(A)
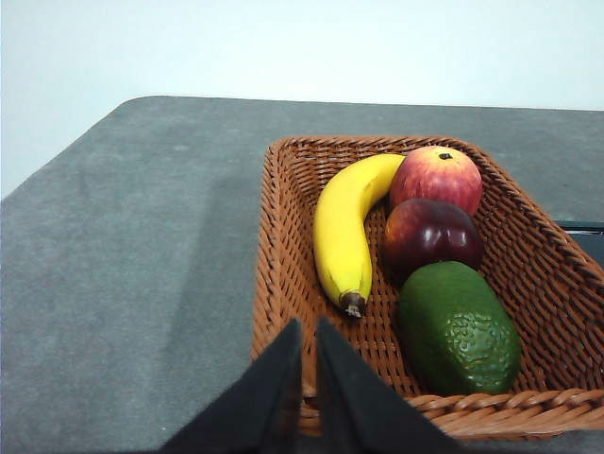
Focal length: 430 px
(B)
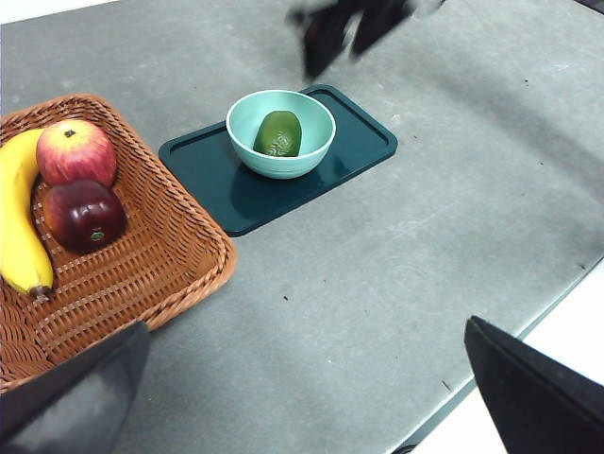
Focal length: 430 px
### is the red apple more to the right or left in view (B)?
Left.

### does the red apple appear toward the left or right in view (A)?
Right.

